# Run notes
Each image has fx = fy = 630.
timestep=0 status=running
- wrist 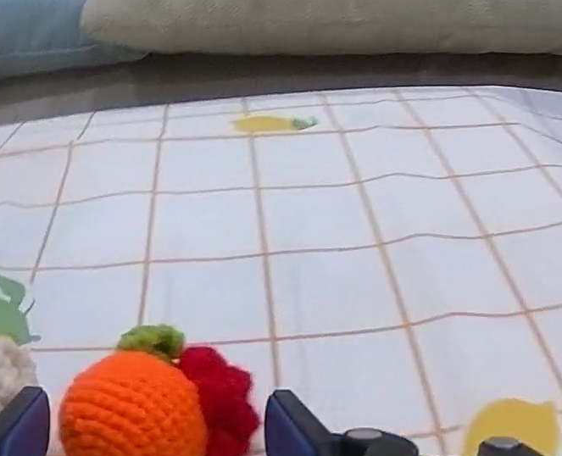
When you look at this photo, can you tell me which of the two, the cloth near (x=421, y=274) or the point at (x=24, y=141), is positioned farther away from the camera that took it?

The point at (x=24, y=141)

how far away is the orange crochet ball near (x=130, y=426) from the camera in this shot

5.8 in

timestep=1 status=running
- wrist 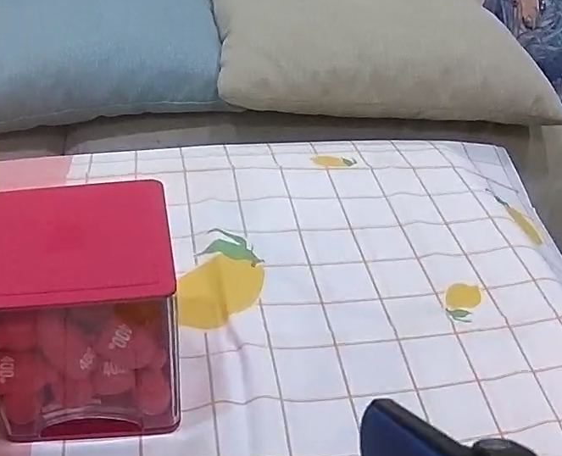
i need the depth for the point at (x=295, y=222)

23.1 in

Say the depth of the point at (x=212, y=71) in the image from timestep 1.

28.5 in

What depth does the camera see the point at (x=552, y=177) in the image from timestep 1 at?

33.4 in

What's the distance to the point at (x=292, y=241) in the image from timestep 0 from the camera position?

10.6 in

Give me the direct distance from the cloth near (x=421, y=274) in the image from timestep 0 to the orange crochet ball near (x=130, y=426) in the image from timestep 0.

5.6 in

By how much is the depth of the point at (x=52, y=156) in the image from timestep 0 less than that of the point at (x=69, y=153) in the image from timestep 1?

15.5 in

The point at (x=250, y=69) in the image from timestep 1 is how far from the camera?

27.7 in

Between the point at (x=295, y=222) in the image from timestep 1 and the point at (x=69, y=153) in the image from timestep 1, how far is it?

12.3 in

